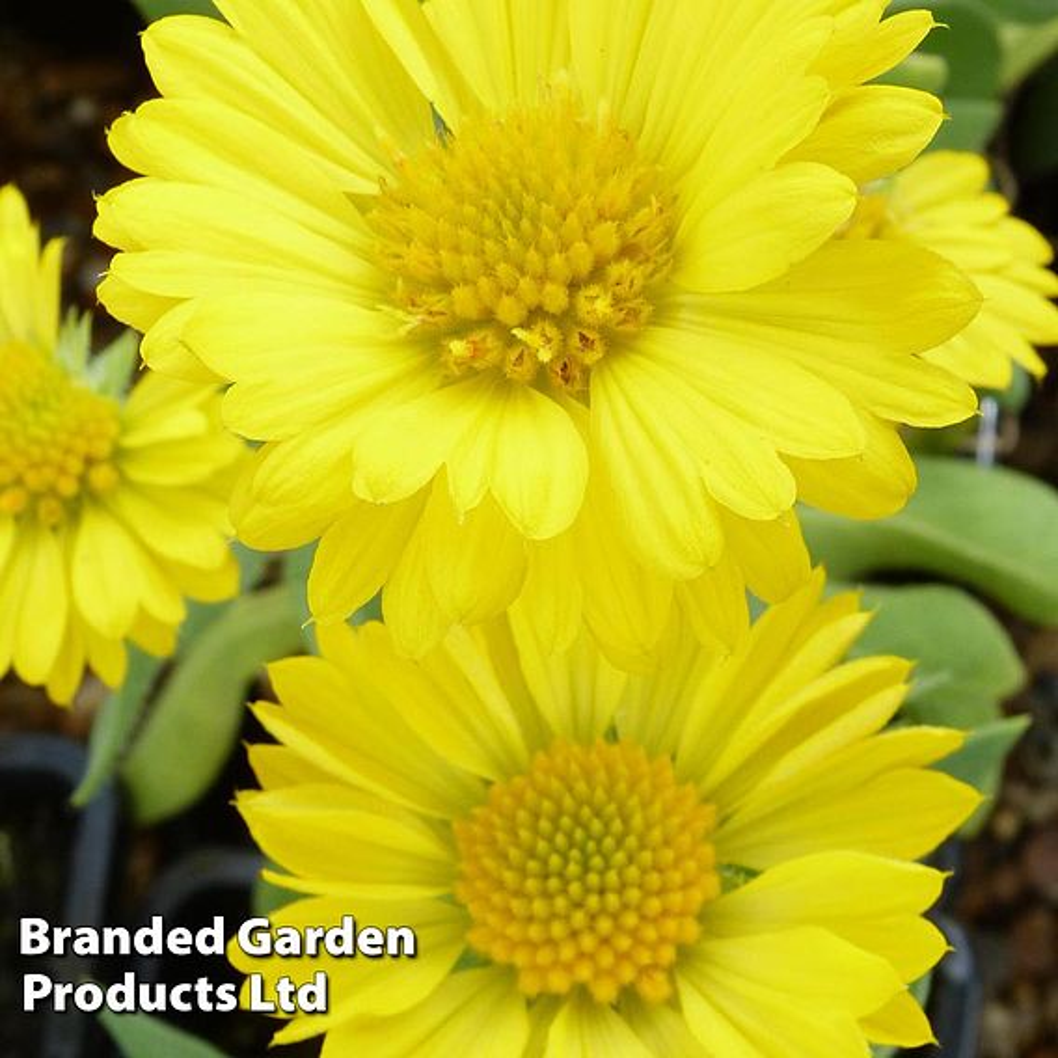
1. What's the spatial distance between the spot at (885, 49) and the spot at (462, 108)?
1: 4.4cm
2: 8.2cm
1
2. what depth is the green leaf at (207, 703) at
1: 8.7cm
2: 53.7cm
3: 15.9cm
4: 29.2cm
4
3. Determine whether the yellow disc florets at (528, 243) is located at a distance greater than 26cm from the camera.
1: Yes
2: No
2
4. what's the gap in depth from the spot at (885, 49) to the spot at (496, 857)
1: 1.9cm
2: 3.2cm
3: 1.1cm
2
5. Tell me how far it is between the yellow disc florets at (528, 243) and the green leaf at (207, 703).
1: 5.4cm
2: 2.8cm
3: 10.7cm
3
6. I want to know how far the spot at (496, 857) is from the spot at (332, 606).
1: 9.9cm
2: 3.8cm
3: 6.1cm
2
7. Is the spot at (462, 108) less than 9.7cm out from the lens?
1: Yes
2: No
2
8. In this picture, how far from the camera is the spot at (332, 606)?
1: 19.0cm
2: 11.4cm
1
